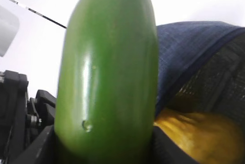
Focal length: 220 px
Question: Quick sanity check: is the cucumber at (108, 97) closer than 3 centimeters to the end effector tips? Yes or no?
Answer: no

